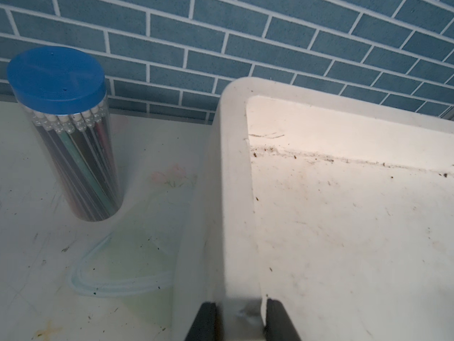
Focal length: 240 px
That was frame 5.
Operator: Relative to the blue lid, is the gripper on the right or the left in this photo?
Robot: right
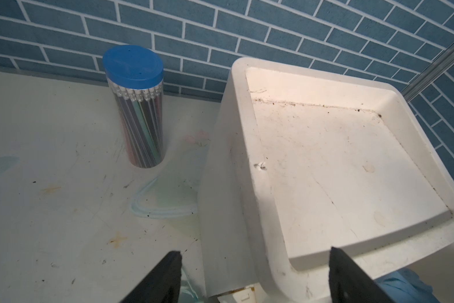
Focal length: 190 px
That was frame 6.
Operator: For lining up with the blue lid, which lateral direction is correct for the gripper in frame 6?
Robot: left
